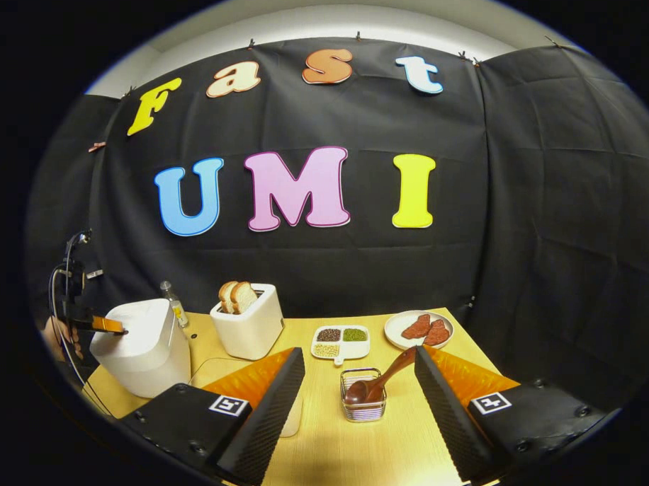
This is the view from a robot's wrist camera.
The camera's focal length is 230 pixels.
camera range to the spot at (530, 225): 601 mm
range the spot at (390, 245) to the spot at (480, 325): 622 mm
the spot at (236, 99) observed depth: 678 mm
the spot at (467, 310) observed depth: 851 mm
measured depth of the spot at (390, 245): 792 mm
